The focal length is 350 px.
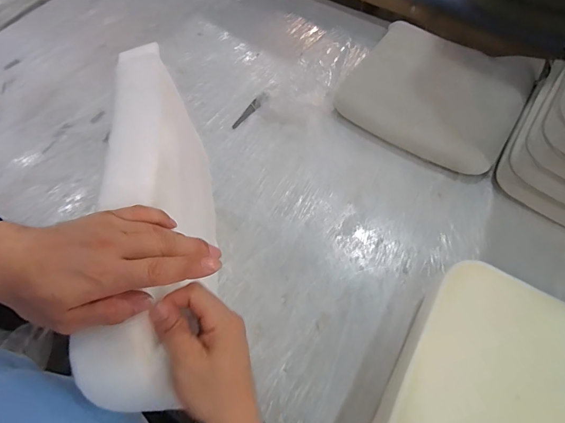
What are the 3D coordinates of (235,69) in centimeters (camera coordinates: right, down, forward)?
(-14.7, -44.7, 108.1)

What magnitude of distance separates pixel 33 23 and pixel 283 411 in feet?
4.762

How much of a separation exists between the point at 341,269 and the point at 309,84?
1.881 feet

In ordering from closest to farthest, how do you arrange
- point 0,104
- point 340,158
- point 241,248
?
point 241,248 → point 340,158 → point 0,104

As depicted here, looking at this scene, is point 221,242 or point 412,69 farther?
point 412,69

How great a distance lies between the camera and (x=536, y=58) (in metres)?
0.981

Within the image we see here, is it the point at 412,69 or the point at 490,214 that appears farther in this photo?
the point at 412,69

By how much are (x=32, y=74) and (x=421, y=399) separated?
1335 millimetres

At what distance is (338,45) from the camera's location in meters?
1.105

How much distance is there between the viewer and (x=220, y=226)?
84.0 centimetres

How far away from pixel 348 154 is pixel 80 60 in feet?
2.942

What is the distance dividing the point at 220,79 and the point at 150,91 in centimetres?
69.7

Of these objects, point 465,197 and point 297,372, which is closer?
point 297,372

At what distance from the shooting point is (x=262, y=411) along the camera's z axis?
0.673m

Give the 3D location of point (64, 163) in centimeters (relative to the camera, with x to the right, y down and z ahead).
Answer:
(-58.7, -13.1, 93.5)

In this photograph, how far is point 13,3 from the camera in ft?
4.013

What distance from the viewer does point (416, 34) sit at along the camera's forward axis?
101.6cm

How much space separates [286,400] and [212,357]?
0.439m

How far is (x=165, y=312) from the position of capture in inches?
12.87

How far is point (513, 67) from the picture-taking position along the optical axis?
99.1 cm

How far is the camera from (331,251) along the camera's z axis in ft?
2.654

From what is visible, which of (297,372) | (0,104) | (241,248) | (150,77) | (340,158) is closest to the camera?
(150,77)

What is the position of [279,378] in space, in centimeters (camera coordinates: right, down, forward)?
(-0.6, 32.3, 69.9)
